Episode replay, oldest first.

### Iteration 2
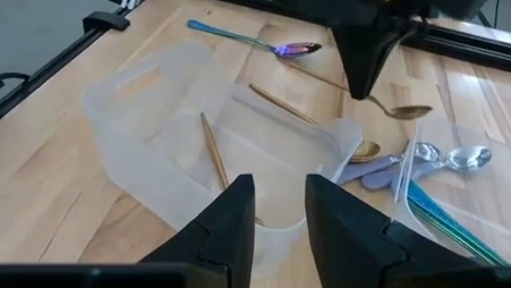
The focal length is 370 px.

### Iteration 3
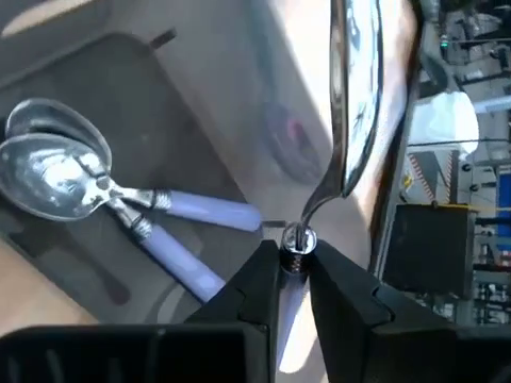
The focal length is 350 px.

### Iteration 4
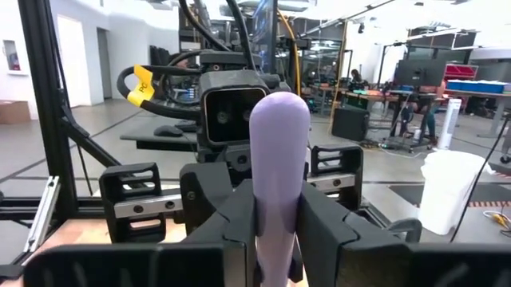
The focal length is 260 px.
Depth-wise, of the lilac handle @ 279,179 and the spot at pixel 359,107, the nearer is the lilac handle @ 279,179.
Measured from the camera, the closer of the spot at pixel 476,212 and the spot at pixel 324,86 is the spot at pixel 476,212.
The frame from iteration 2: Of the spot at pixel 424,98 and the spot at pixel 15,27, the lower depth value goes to the spot at pixel 424,98.
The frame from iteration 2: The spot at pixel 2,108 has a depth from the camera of 36.2 cm.
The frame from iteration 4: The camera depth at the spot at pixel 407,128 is 505.4 cm.
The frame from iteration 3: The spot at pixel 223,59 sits 25.1 cm from the camera.
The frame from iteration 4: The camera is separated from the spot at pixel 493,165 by 368.0 cm.
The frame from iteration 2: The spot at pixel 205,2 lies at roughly 63.1 cm from the camera.
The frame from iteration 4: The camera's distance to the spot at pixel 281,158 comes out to 8.0 cm.
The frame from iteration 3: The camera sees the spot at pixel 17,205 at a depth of 14.4 cm.
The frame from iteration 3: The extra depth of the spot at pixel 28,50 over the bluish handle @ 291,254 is 6.0 cm.
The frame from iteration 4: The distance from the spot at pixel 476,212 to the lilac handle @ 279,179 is 346.4 cm.
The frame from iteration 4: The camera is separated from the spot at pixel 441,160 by 208.9 cm.
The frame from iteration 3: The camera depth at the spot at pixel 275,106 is 29.6 cm.
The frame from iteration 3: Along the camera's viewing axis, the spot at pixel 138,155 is 19.5 cm out.
